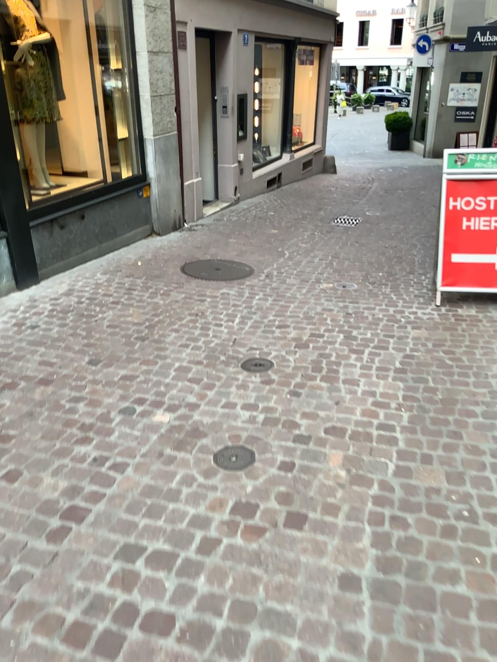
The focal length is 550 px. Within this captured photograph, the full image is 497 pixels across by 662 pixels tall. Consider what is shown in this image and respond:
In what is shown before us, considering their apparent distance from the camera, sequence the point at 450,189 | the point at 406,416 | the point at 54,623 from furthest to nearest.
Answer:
the point at 450,189
the point at 406,416
the point at 54,623

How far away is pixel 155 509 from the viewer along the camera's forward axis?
2158 millimetres

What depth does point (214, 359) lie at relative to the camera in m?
3.42

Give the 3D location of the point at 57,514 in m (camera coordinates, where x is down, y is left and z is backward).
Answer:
(0.73, 0.73, -2.11)

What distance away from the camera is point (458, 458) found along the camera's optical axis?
2420mm

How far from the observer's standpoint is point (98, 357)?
11.2 ft

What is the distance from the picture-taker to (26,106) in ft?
14.6

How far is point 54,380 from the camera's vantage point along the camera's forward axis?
3.12 m

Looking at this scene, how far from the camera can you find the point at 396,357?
338 cm

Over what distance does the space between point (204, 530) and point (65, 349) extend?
187 centimetres

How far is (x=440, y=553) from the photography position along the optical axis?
6.33 ft

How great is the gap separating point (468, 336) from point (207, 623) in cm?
266

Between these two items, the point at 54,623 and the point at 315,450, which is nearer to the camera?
the point at 54,623

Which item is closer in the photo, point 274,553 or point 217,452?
point 274,553

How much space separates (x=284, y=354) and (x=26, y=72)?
3152mm

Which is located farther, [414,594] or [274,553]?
[274,553]

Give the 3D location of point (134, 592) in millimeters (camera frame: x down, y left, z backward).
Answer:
(872, 366, -1780)

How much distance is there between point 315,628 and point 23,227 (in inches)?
149

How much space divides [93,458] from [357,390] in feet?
4.69

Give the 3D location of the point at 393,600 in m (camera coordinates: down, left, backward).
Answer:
(0.89, -0.47, -1.76)

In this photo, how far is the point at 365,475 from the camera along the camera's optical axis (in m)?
2.33

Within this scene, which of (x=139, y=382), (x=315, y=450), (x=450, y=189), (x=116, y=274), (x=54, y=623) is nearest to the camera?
(x=54, y=623)

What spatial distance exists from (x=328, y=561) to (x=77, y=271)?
3741mm
